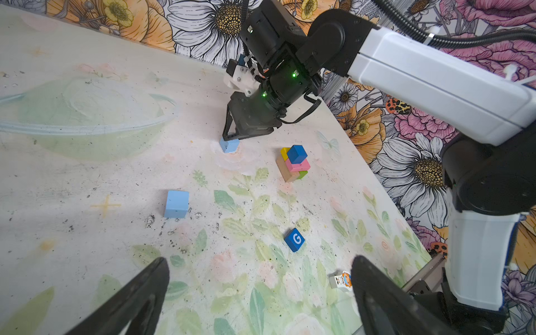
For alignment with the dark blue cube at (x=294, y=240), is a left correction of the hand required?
no
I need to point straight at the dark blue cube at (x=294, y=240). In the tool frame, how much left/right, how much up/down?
6.7cm to the right, 19.8cm down
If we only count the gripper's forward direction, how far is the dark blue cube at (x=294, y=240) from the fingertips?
around 19.5cm
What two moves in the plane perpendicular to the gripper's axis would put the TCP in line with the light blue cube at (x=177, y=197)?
12.4cm to the left, 8.6cm down
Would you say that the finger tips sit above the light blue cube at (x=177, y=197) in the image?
no
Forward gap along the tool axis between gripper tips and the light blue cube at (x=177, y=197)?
around 17.3cm
